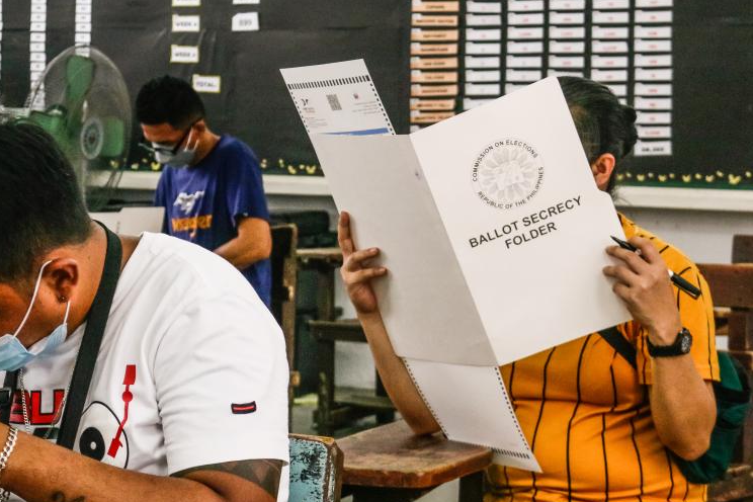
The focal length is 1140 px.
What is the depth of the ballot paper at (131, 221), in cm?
399.8
